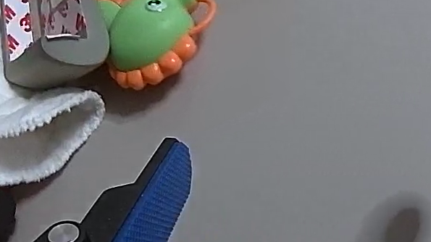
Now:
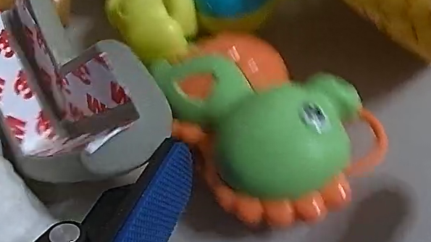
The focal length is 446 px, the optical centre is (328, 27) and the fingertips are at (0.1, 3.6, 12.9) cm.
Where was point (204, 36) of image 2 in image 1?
out of view
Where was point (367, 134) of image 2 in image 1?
[203, 7]
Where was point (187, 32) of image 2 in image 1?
out of view
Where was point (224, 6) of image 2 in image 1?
out of view
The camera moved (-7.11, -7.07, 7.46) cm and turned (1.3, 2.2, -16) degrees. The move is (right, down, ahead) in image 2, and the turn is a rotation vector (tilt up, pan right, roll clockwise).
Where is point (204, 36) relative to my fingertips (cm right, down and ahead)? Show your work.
Match in image 1: out of view, so can't triangulate
Depth ≈ 15.6 cm
Right of the camera ≈ -4.5 cm
Down from the camera ≈ 0.3 cm
From the fingertips = (right, down, depth) - fingertips = (-4.5, 0.3, 15.6) - (0.1, 3.6, 12.9) = (-4.6, -3.3, 2.7) cm
Is that point where the fingertips would close? no
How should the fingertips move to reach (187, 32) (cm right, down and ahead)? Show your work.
Match in image 1: out of view, so can't triangulate
Depth ≈ 14.8 cm
Right of the camera ≈ -4.9 cm
Down from the camera ≈ 0.2 cm
From the fingertips = (right, down, depth) - fingertips = (-4.9, 0.2, 14.8) - (0.1, 3.6, 12.9) = (-5.0, -3.4, 1.9) cm
Is that point where the fingertips would close? no
